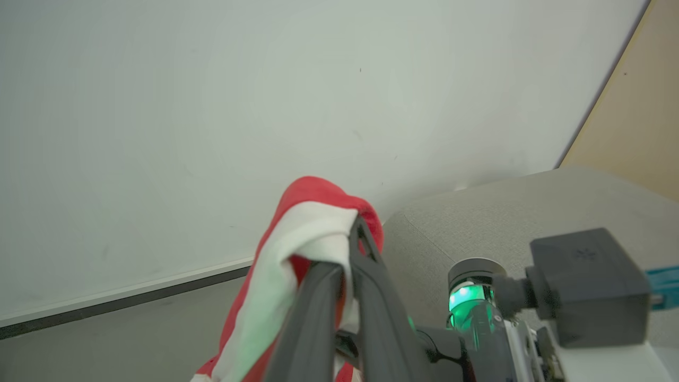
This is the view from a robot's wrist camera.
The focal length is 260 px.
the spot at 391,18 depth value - 0.607 meters.
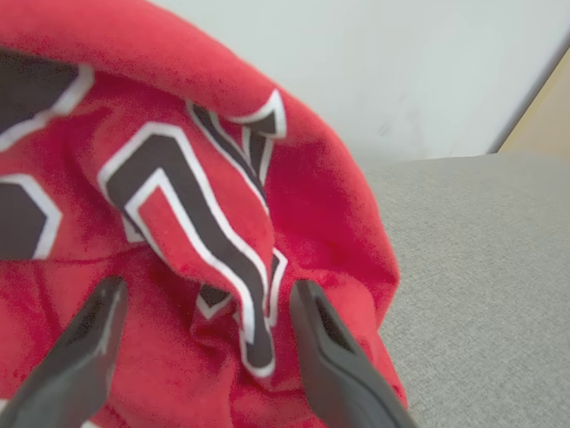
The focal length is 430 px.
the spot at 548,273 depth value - 0.309 meters.
